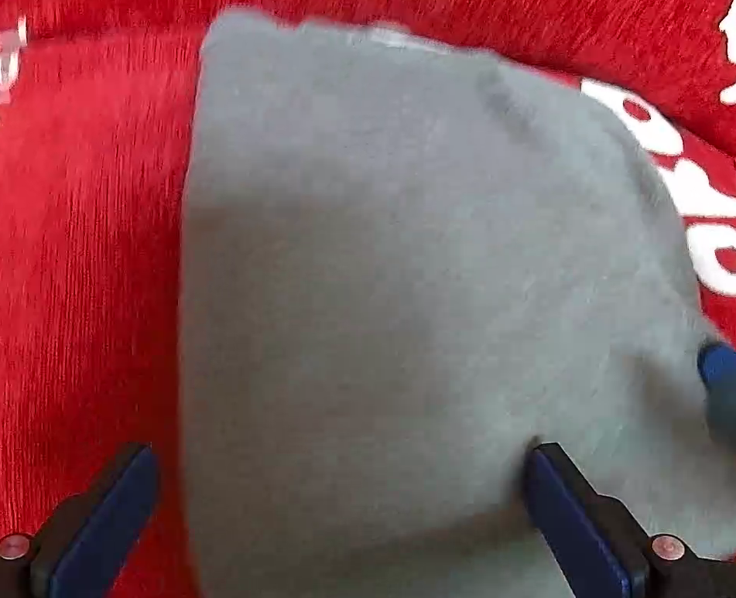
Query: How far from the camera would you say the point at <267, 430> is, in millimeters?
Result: 114 mm.
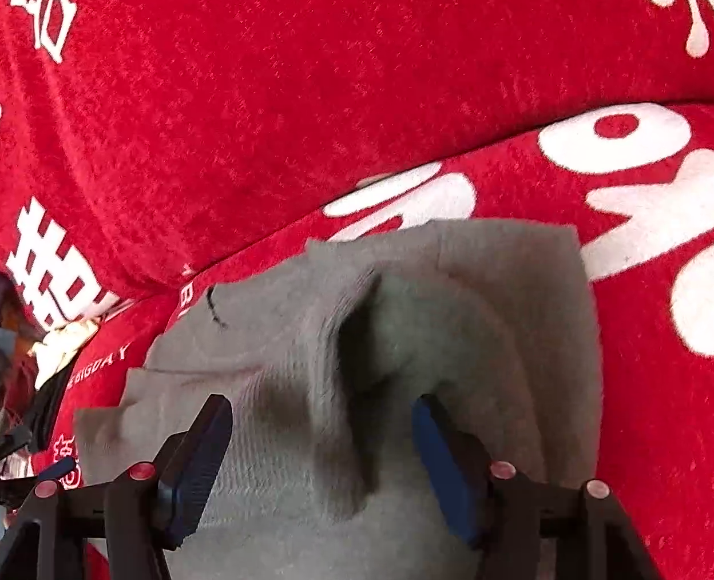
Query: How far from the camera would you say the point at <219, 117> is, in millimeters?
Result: 215 mm.
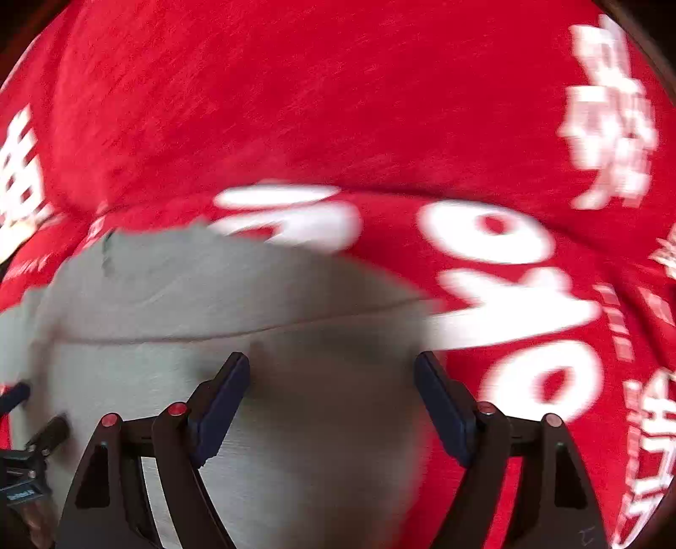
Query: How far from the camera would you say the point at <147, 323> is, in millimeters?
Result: 136 mm.
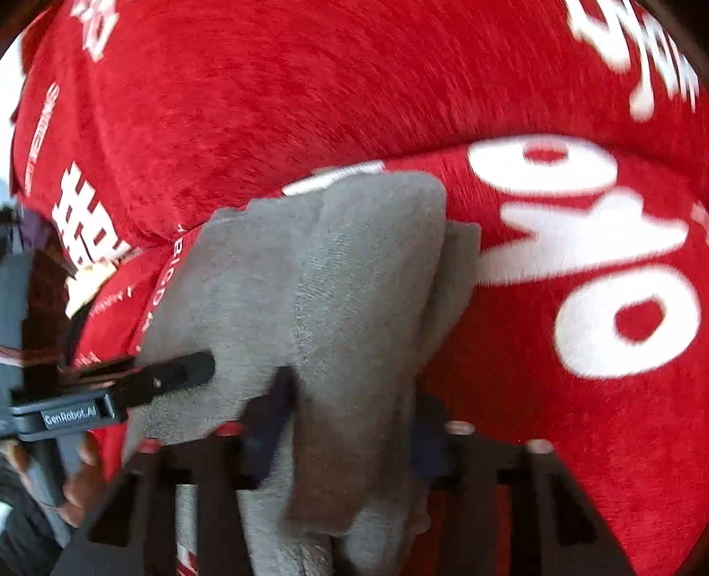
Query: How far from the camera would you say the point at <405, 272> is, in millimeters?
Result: 120 mm.
